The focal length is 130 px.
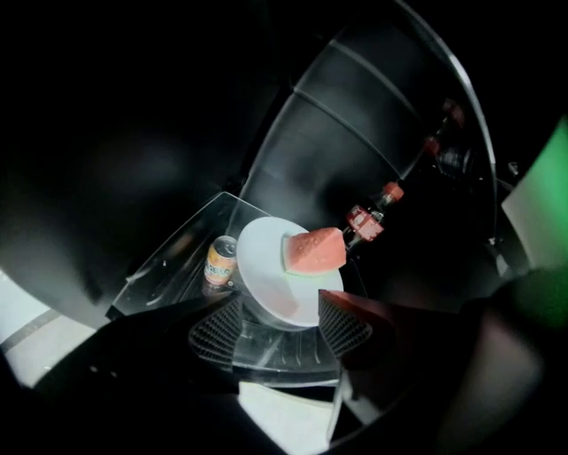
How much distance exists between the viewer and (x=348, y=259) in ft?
0.775

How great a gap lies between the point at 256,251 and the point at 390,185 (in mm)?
215

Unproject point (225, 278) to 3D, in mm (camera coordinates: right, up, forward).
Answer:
(-125, -110, 263)

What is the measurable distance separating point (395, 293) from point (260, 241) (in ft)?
0.705

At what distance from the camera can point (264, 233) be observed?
164 millimetres

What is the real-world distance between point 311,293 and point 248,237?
9.3 cm

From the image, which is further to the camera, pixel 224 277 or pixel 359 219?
pixel 224 277

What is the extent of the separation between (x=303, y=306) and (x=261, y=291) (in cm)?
4.5

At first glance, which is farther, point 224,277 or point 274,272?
point 224,277

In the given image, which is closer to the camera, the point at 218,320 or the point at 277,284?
the point at 218,320

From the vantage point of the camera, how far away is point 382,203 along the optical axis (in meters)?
0.181

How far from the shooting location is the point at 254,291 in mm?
104

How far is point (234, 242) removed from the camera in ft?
0.858

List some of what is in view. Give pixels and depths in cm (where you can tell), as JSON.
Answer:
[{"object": "red-labelled bottle", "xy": [368, 217], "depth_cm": 18.3}, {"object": "glass shelf", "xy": [169, 266]}, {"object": "white plate", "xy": [266, 271], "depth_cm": 13.2}, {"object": "orange drink can", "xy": [220, 260], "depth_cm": 23.1}]

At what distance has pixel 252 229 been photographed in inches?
6.04

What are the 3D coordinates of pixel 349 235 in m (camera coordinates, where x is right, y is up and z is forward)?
(0.108, -0.015, 0.210)

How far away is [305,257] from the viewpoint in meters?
0.145

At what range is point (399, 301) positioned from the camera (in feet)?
0.476
